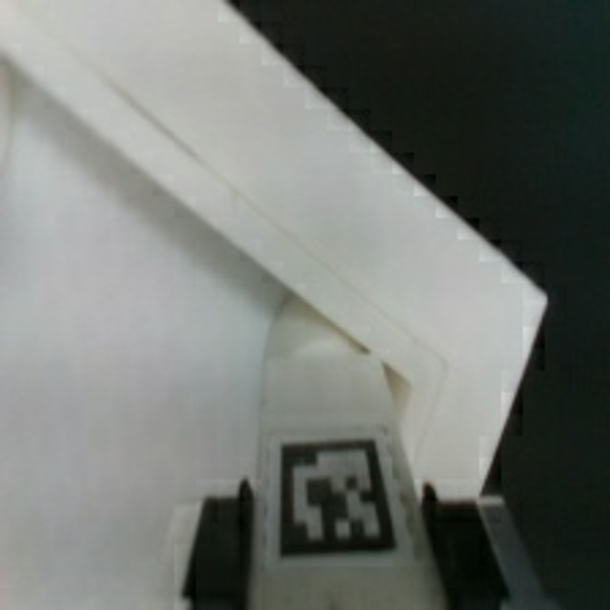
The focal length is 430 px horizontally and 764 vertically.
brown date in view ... False.
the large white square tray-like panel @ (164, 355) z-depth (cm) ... 14
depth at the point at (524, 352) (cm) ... 12
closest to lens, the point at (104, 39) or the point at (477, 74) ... point at (104, 39)
